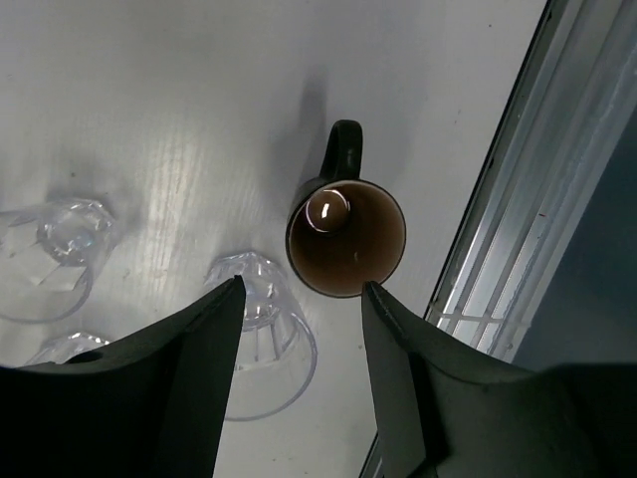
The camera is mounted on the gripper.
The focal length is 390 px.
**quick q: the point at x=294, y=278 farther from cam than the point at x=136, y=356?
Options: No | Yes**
Yes

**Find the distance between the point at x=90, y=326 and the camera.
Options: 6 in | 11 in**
11 in

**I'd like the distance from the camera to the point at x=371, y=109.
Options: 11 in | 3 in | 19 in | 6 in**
11 in

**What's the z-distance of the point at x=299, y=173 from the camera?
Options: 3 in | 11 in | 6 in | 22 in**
11 in

